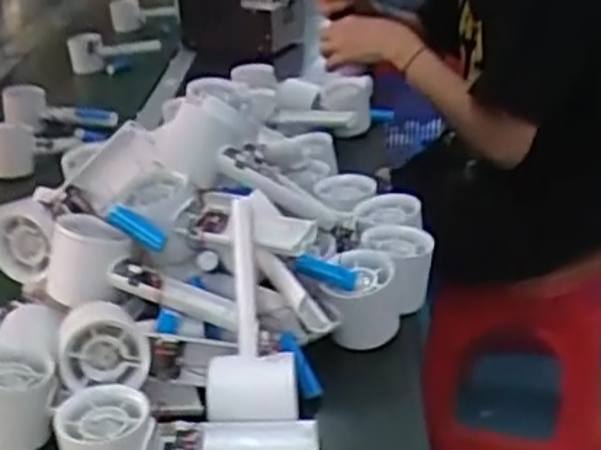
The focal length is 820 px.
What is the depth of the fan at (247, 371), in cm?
54.0
